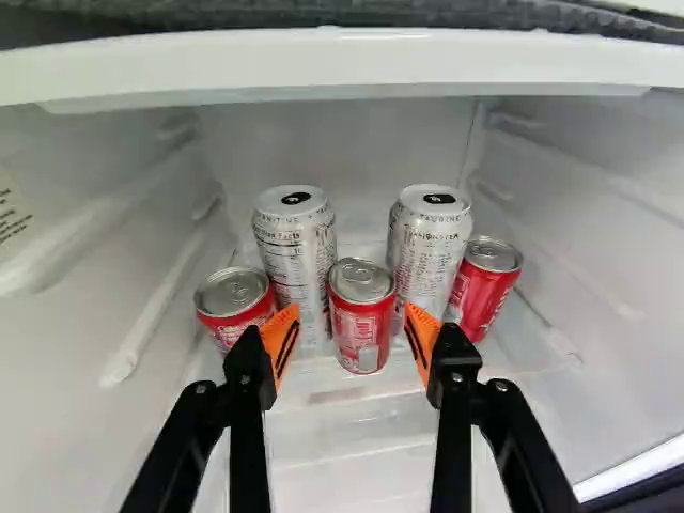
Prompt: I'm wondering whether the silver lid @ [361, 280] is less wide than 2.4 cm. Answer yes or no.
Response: No.

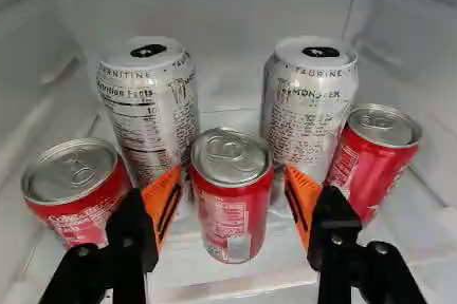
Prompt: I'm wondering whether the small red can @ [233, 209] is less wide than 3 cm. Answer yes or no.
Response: No.

